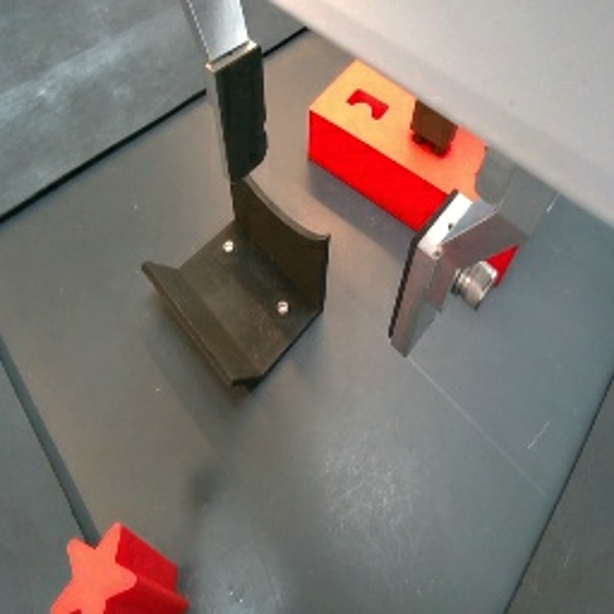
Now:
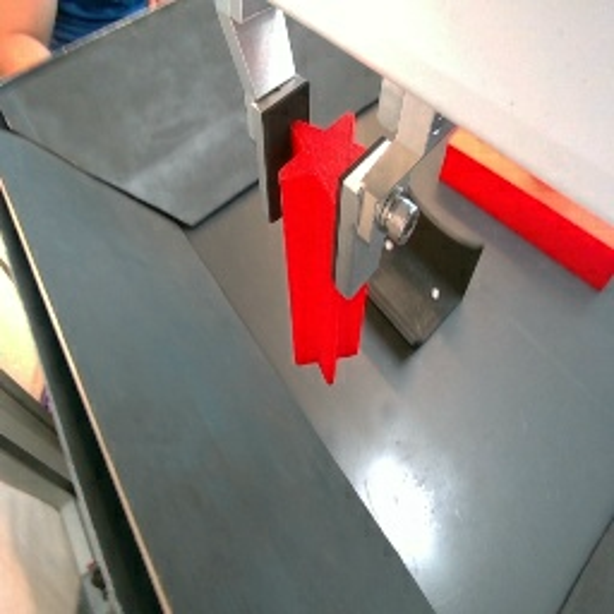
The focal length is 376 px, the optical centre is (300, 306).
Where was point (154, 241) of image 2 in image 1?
out of view
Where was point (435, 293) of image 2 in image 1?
[283, 307]
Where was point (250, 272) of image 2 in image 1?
[40, 299]
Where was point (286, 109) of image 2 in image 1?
moved
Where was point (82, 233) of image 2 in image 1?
out of view
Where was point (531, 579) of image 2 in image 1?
out of view
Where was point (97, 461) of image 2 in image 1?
out of view
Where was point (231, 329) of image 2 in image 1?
out of view
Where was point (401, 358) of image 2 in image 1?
[233, 402]
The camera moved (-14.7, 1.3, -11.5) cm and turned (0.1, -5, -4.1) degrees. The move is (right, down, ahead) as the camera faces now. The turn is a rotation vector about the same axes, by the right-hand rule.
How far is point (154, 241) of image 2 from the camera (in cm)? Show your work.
Same point in image 1: out of view, so can't triangulate
Depth ≈ 44.7 cm
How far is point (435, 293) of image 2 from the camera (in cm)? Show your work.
Same point in image 1: (283, 307)
Lens distortion: small
Without the rotation = (283, 307) rotated by (-0.1, 5, 4.1) degrees = (316, 308)
Disparity in x = 316 - 435 = -119 px
Pixels from centre = 316 - 300 = 16 px
Depth = (focal length · move right - pixels from centre · move ahead) / disparity = (376 · (-14.7) - 16 · (-11.5)) / (-119) = (-5527.2 - (-184)) / (-119) = -5343.2 / (-119) = 44.9 cm
